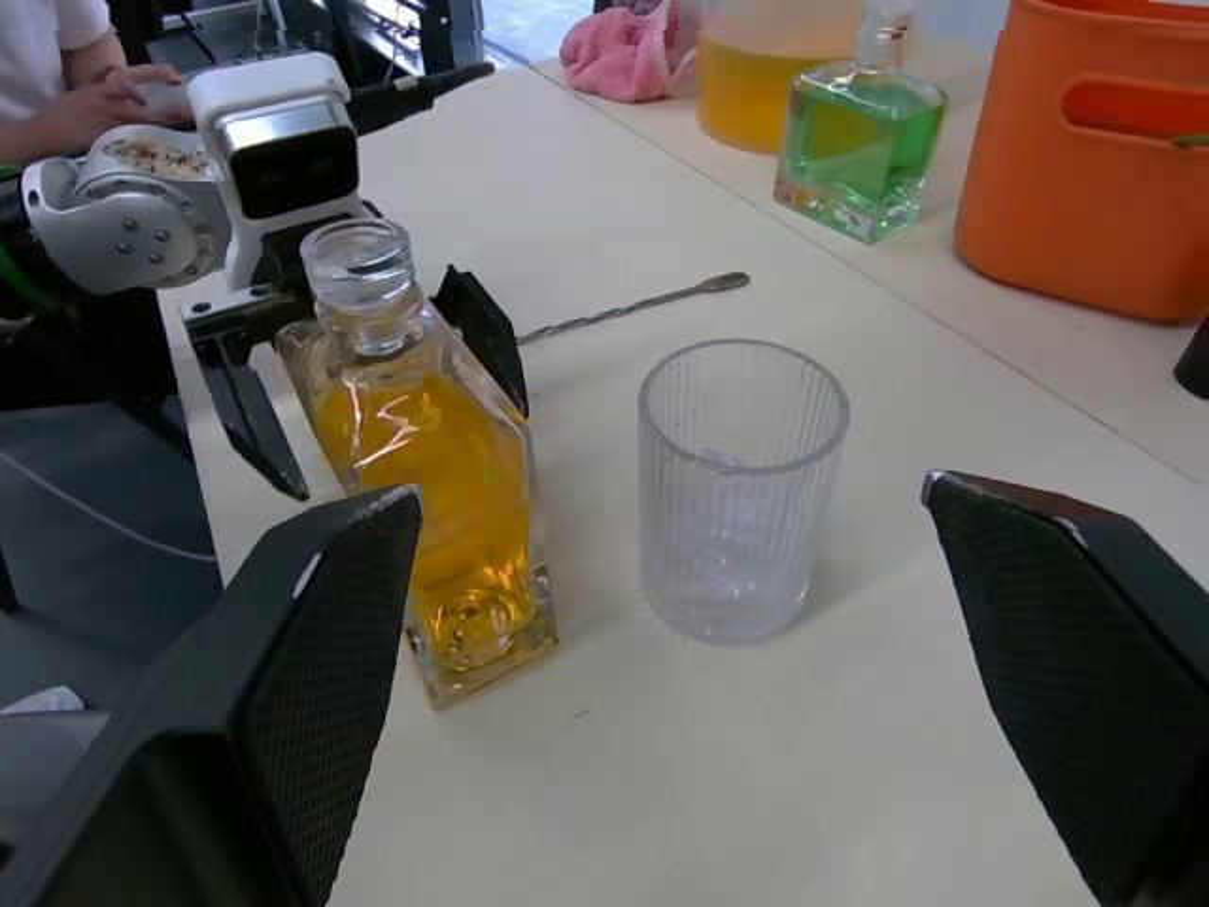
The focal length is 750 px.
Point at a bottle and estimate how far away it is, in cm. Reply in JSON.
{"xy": [401, 401], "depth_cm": 20.4}
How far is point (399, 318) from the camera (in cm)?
20.0
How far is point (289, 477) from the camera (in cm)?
24.3
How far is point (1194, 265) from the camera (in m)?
0.385
